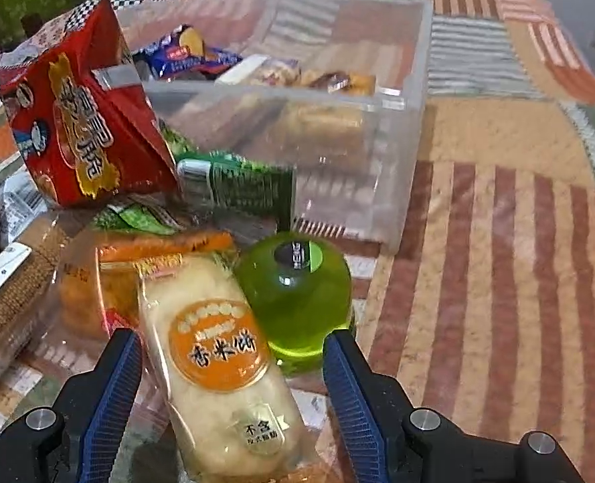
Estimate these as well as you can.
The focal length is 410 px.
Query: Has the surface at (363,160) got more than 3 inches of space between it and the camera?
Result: yes
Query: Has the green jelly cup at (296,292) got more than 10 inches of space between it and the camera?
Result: no
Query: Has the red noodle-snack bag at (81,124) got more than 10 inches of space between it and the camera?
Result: no
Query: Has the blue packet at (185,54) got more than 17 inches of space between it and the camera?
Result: no
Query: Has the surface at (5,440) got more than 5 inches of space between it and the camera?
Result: no
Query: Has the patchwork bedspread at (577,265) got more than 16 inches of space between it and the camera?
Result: no
